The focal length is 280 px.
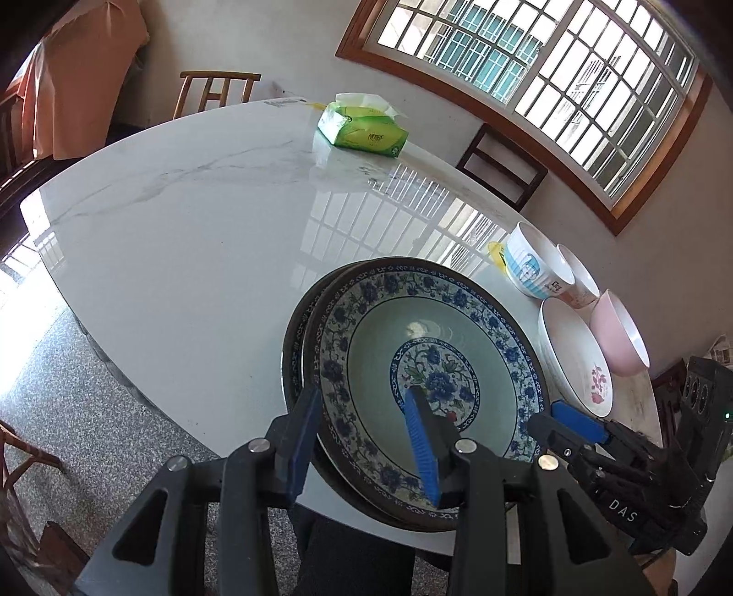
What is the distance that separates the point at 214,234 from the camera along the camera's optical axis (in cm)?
20.2

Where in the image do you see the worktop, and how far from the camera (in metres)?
(183, 239), 0.187 metres

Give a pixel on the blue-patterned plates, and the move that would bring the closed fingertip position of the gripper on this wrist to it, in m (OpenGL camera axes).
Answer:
[426, 376], offset (0.044, -0.005, -0.051)

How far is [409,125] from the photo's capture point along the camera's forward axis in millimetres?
965

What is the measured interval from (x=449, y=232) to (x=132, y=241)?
0.356 meters

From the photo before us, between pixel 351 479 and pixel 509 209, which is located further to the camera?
pixel 509 209

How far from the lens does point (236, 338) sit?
6.38 inches

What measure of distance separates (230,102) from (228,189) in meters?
1.299

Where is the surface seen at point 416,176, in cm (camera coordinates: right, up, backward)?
(9.5, 24.2, -43.5)

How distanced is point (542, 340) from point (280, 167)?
1.183 feet

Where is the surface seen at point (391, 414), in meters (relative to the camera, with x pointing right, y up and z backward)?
(0.017, -0.057, -0.157)

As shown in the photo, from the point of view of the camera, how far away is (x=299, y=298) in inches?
7.77

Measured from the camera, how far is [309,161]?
33.0 centimetres

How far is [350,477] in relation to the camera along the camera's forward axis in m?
0.112

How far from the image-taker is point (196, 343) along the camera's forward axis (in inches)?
5.88

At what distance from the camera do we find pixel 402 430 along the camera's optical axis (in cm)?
15.3

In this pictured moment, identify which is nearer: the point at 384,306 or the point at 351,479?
the point at 351,479

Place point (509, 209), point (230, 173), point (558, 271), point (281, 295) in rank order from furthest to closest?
point (509, 209) > point (558, 271) > point (230, 173) > point (281, 295)

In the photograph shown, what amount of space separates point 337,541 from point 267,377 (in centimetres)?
21.8
